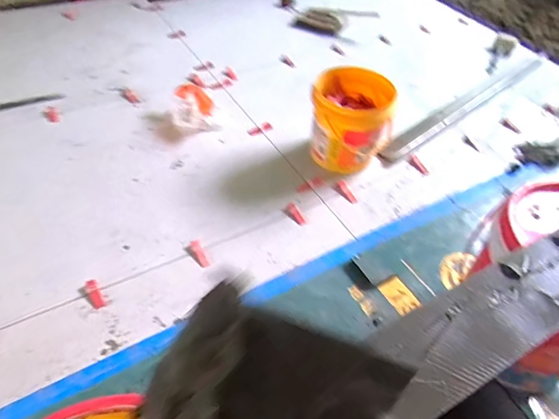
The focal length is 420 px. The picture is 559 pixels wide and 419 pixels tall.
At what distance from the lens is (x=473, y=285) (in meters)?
0.627

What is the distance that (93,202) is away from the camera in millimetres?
1160

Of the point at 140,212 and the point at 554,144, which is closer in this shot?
the point at 140,212

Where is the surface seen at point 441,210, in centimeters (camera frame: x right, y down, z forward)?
(48.2, 0.3, 124.4)

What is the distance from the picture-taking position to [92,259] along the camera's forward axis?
1.027 m

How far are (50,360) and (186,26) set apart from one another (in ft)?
5.722

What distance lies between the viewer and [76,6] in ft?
6.344

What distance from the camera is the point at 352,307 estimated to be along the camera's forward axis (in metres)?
1.004

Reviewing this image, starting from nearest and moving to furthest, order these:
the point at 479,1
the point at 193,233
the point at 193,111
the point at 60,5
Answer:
the point at 193,233
the point at 193,111
the point at 60,5
the point at 479,1

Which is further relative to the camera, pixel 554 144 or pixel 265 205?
pixel 554 144

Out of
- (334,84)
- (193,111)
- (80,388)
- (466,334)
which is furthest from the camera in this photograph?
(193,111)

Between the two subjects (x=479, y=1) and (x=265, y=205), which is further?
(x=479, y=1)

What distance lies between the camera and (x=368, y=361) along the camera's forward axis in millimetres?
285

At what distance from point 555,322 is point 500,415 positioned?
157mm

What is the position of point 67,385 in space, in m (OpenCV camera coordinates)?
(-0.421, 0.349, 0.829)

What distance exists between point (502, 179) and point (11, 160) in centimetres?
151.8

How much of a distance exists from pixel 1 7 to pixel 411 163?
1.882 metres

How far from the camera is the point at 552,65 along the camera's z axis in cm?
172.6

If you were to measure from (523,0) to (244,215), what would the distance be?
2.018 m

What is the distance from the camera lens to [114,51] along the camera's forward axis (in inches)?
70.86

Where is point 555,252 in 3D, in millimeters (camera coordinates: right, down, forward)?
(444, 69, 674)

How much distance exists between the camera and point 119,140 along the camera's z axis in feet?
4.315

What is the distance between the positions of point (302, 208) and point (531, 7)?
1.860 meters
